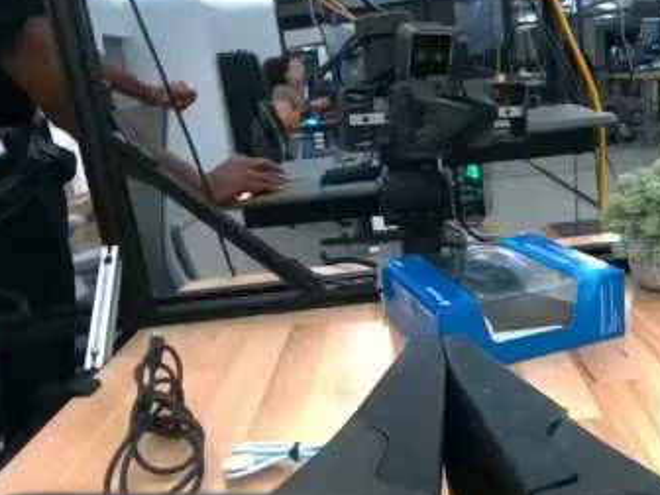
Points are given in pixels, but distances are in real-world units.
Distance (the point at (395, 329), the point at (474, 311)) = 6.0 inches
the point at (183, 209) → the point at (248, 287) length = 5.2 inches
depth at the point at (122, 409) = 23.7 inches
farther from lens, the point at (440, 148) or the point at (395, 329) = The point at (395, 329)
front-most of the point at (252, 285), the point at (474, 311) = The point at (474, 311)
